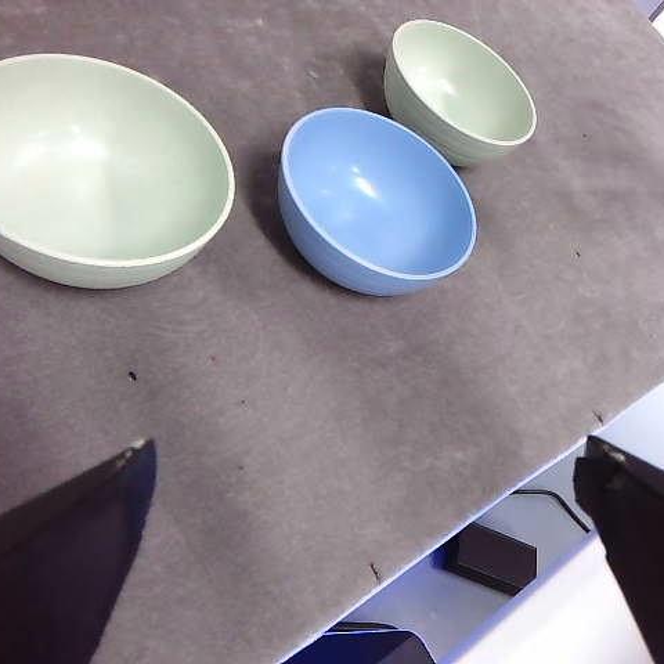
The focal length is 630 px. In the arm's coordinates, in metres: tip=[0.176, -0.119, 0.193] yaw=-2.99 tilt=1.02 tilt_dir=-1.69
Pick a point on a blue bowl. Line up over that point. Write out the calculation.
Blue bowl: at (378, 202)
Going straight down, the gripper lands at: (192, 624)
Offset right in the picture ≈ 0.087 m
Offset up in the picture ≈ 0.291 m
Picture right, in the arm's axes = (cos(yaw), sin(yaw)) = (cos(-2.99), sin(-2.99)) = (-0.989, -0.151)
Picture up, in the arm's axes = (-sin(yaw), cos(yaw)) = (0.151, -0.989)
Move = offset right * picture right + offset up * picture up = 0.087 * (-0.989, -0.151) + 0.291 * (0.151, -0.989) = (-0.042, -0.301) m
Target = tip + move = (0.176, -0.119) + (-0.042, -0.301) = (0.134, -0.420) m
Length of the move = sqrt((-0.042)^2 + (-0.301)^2) = 0.304 m
Lined up before the move (within 0.02 m)? 0.304 >= 0.02, so no
